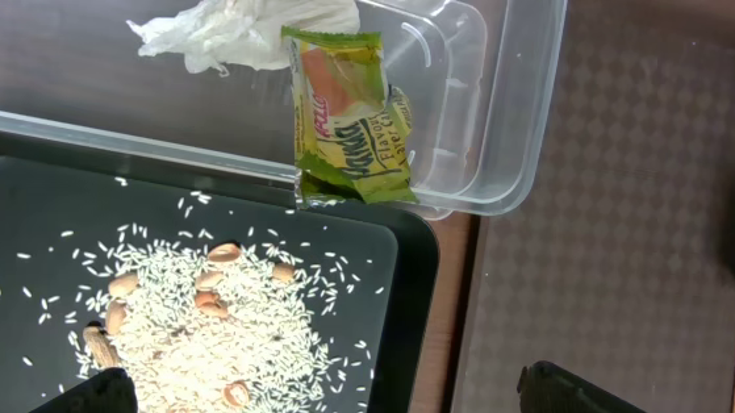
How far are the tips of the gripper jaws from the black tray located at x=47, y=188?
22.0 centimeters
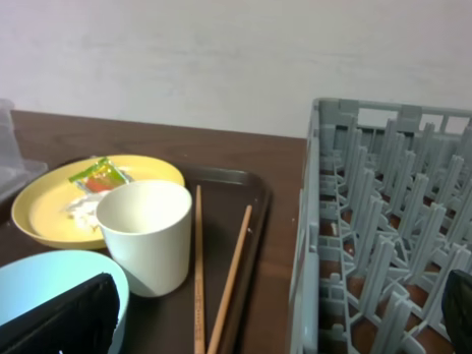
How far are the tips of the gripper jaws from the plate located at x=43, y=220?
37.7 centimeters
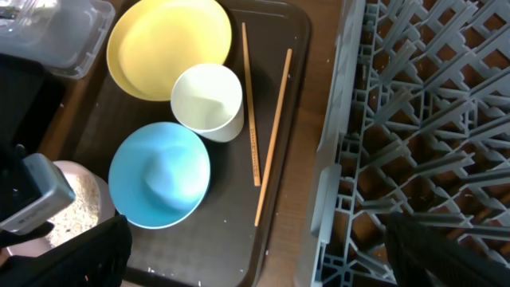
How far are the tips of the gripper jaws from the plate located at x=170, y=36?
37.6 centimeters
